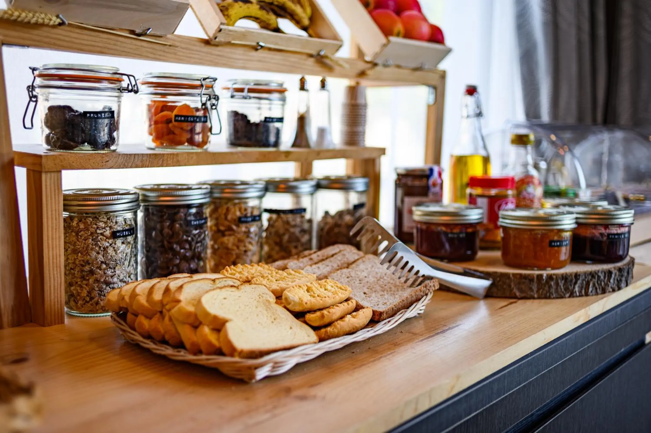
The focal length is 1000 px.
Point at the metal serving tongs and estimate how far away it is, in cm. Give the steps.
Location: (416, 262)
Edge pixels: (350, 230), (485, 293)
Size in pixels = √((485 - 350)² + (293 - 230)²) = 149 px
Real size ≈ 18.4 cm
Distance from the camera = focal length · real size / size in pixels = 1000 · 18.4 / 149 = 123.5 cm
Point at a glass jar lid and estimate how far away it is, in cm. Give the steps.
Location: (538, 219)
Edge pixels: (499, 217), (575, 219)
Size in pixels = √((575 - 499)² + (219 - 217)²) = 76 px
Real size ≈ 9.8 cm
Distance from the camera = focal length · real size / size in pixels = 1000 · 9.8 / 76 = 128.9 cm
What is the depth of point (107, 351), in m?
1.046
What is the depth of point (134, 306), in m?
1.057
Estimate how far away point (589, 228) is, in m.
1.354
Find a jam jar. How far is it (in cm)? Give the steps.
Location: (536, 238)
Edge pixels: (502, 238), (571, 238)
Size in pixels = 571 - 502 = 69 px
Real size ≈ 9.0 cm
Distance from the camera = focal length · real size / size in pixels = 1000 · 9.0 / 69 = 130.4 cm
